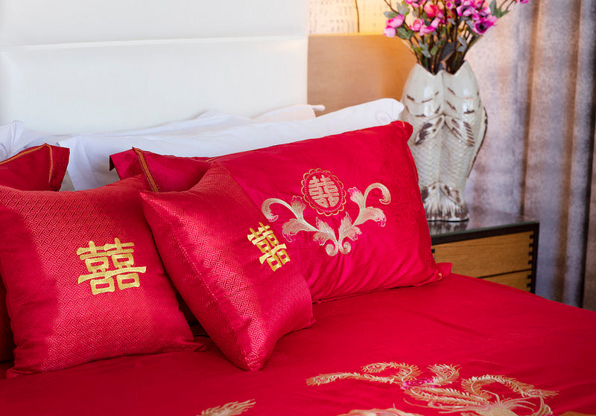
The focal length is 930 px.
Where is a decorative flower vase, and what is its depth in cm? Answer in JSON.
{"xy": [443, 136], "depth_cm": 219.4}
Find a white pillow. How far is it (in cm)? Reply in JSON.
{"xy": [217, 140], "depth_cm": 188.2}
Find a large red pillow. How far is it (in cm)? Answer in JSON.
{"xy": [335, 206], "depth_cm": 167.4}
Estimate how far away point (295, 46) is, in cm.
213.2
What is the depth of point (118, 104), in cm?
194.8
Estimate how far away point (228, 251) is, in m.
1.46
